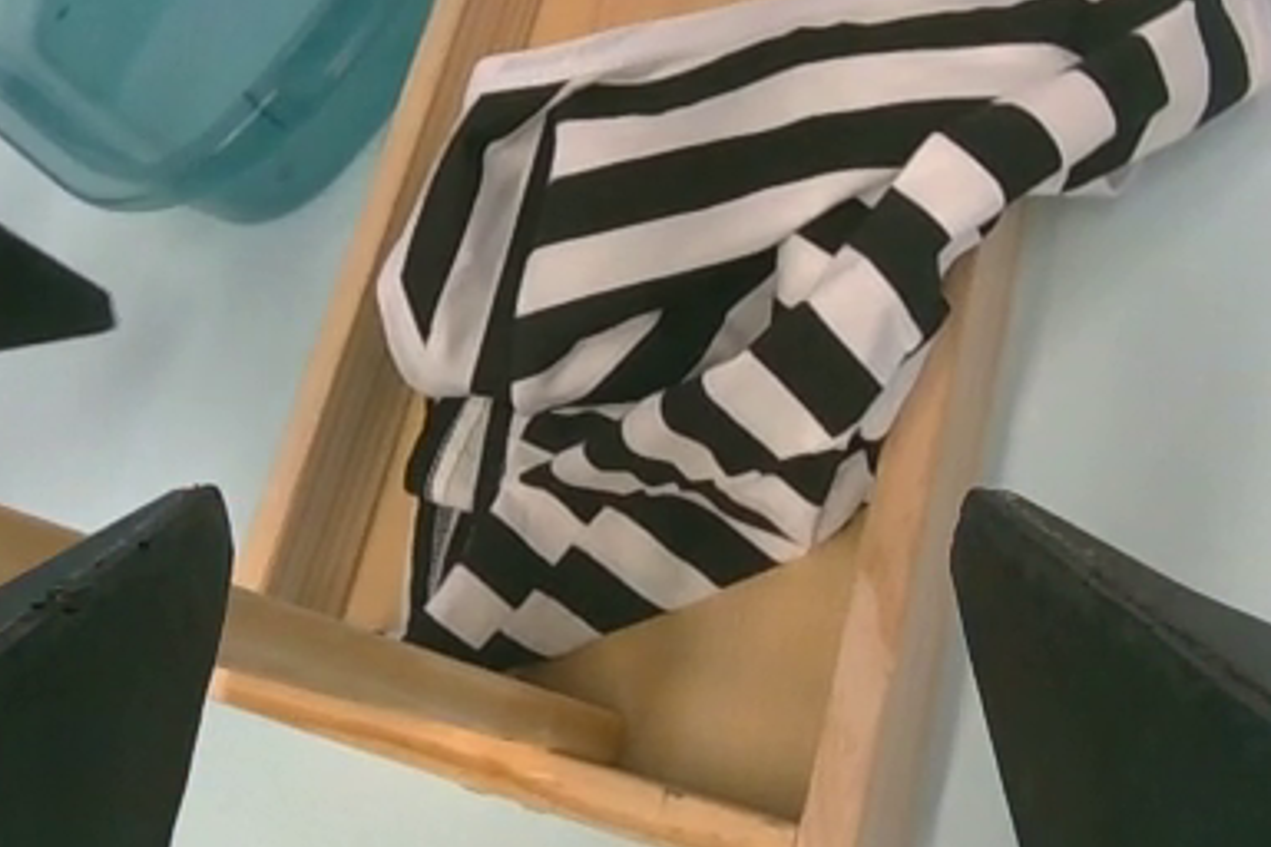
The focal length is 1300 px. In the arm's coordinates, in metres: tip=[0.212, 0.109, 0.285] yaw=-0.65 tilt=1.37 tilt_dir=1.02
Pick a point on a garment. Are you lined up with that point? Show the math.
Garment: pixel (663, 309)
Where the gripper would land if lowered straight down: (1016, 783)
Error right in the image ≈ -0.070 m
Error up in the image ≈ 0.130 m
Image right, in the arm's axes = (cos(yaw), sin(yaw)) = (cos(-0.65), sin(-0.65)) = (0.796, -0.605)
Image up, in the arm's axes = (-sin(yaw), cos(yaw)) = (0.605, 0.796)
Move = error right × image right + error up × image up = -0.070 × (0.796, -0.605) + 0.130 × (0.605, 0.796) = (0.023, 0.146) m
New position = tip + move = (0.212, 0.109) + (0.023, 0.146) = (0.235, 0.255) m
Distance to move = √(0.023² + 0.146²) = 0.148 m
Lined up (within 0.02 m)? 0.148 ≥ 0.02, so no
